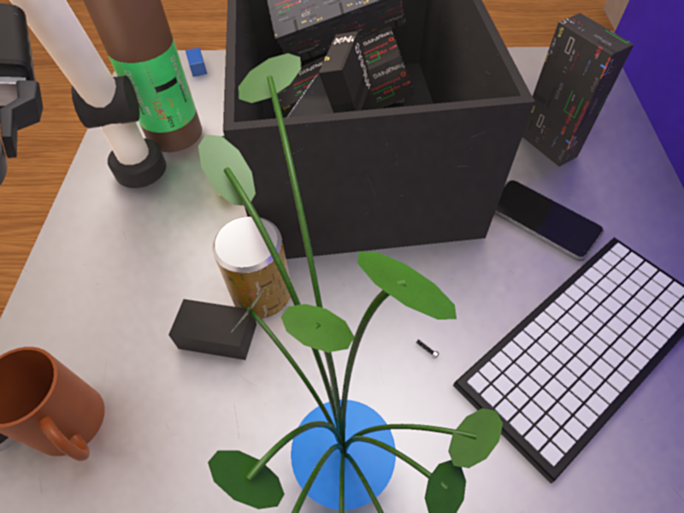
the can @ 251,266 or the block @ 196,61 nearer to camera
A. the block
B. the can
=> B.
Could you work out the distance between the can @ 251,266 and point 423,61?
A. 31.8 cm
B. 18.9 cm
C. 53.4 cm
D. 89.9 cm
=> C.
I'd like to know which is nearer the camera: the phone @ 548,221 or the keyboard @ 578,356.
A. the keyboard
B. the phone
=> A.
